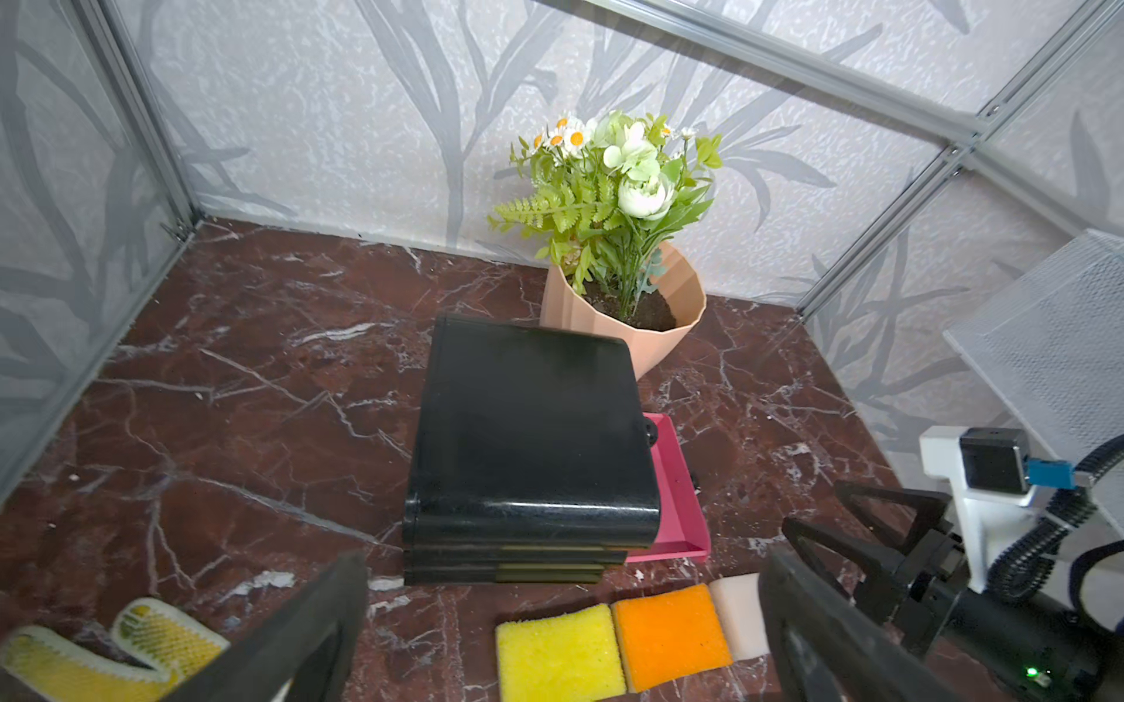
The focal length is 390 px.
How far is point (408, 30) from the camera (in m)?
0.48
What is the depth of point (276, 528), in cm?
38.0
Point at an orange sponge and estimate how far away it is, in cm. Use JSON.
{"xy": [669, 630], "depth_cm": 40.7}
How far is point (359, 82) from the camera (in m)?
0.52
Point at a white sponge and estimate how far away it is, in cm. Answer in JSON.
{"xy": [732, 591], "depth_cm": 44.5}
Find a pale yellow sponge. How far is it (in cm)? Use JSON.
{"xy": [559, 656], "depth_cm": 36.9}
